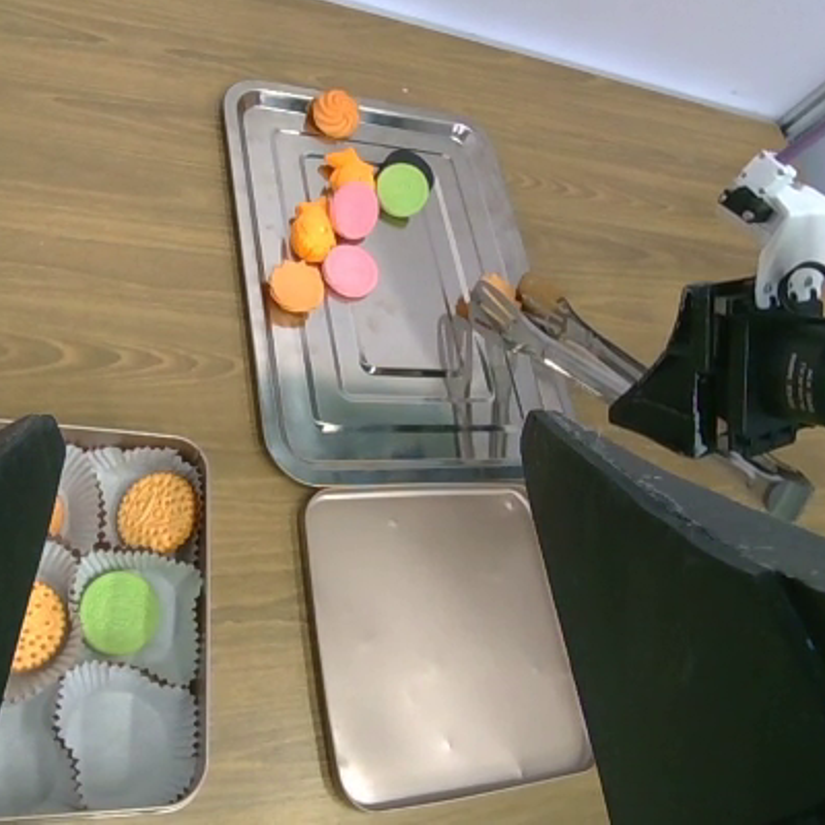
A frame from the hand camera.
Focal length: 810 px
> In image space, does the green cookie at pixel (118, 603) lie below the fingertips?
Yes
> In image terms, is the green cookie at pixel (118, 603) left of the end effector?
Yes
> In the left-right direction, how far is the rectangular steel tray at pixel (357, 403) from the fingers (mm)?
44 millimetres to the right
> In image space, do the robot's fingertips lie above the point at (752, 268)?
No
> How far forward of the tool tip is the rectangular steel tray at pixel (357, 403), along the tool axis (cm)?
23.7 centimetres
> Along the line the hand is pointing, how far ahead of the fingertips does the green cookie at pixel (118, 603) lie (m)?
0.077 metres
